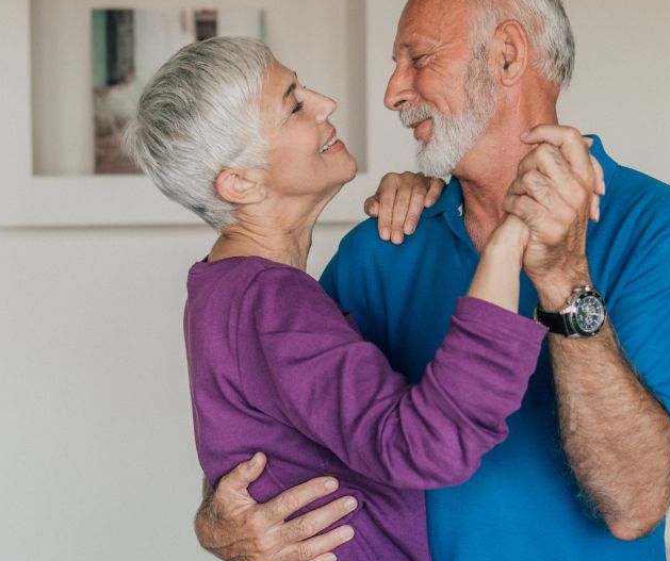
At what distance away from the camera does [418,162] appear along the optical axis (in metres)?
1.76

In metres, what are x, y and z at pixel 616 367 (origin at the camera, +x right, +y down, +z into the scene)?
(0.30, 0.09, 1.34)

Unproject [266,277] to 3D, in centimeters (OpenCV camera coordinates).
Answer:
(-8, 0, 143)

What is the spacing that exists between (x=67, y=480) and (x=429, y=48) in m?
1.58

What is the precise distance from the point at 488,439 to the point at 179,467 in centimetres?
182

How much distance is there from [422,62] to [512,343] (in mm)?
673

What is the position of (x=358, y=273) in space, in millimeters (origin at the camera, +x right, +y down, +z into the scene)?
(35, -11, 1851)

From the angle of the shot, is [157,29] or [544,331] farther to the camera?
[157,29]

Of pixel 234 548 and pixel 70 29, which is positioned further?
pixel 70 29

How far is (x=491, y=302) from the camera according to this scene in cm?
121

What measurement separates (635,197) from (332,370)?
1.65ft

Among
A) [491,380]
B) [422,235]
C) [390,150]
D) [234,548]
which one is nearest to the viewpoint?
[491,380]

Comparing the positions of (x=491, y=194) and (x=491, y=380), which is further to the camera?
(x=491, y=194)

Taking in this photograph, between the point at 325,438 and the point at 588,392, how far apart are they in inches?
11.3

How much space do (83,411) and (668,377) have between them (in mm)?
1755

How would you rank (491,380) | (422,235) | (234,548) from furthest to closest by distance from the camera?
1. (422,235)
2. (234,548)
3. (491,380)

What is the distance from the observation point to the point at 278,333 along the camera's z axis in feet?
4.45

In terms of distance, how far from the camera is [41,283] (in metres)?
2.86

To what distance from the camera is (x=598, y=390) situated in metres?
1.34

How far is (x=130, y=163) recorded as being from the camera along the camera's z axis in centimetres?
293

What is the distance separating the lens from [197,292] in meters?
1.50

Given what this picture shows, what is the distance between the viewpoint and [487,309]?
3.94ft

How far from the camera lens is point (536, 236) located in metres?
1.26
